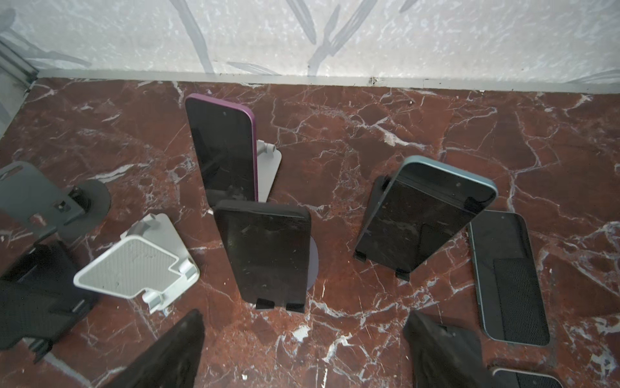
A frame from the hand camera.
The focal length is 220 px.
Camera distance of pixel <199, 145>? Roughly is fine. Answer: 0.23m, roughly.
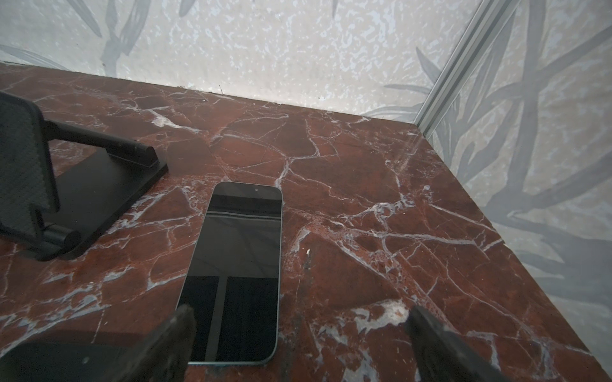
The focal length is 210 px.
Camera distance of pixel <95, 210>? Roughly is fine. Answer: 0.18m, roughly.
